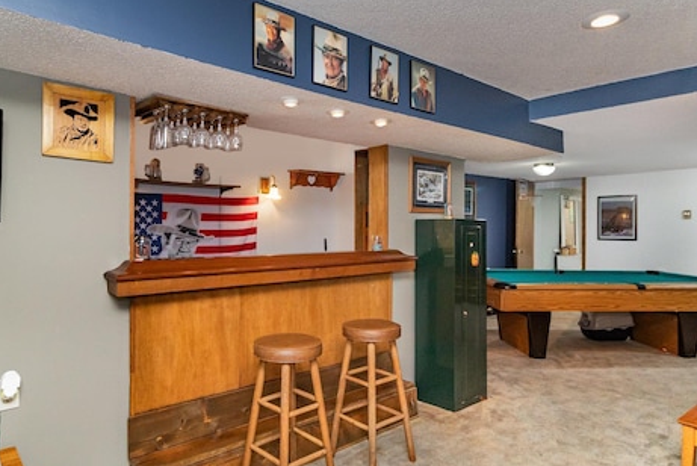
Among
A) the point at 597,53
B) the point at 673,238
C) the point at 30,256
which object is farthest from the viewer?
the point at 673,238

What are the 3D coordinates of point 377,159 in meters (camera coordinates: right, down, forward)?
(0.20, -0.53, 3.57)

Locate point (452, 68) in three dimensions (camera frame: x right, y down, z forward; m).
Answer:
(0.60, -0.95, 2.91)

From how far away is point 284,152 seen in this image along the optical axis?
5607 millimetres

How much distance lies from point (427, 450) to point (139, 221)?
324 cm

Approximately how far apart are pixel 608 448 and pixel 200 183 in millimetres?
3986

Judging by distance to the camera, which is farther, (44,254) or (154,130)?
(154,130)

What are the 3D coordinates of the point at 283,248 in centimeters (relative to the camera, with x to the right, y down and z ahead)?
(-79, 19, 575)

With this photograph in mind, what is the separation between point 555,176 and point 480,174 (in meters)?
1.11

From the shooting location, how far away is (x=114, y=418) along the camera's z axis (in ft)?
6.90

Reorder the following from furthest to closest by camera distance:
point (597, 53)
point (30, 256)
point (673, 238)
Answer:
point (673, 238), point (597, 53), point (30, 256)

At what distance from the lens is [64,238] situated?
1955 mm

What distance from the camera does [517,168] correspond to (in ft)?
20.6

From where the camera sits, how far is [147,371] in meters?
2.22

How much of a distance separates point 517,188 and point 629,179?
1483mm

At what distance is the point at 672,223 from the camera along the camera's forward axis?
7012mm

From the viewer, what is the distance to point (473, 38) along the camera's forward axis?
2.45 metres

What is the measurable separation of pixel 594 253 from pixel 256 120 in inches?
258

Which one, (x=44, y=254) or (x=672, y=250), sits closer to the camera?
(x=44, y=254)

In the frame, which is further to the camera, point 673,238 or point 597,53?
point 673,238

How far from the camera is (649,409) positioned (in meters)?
3.57

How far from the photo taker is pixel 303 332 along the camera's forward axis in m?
2.91

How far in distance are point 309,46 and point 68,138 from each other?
1.10 meters
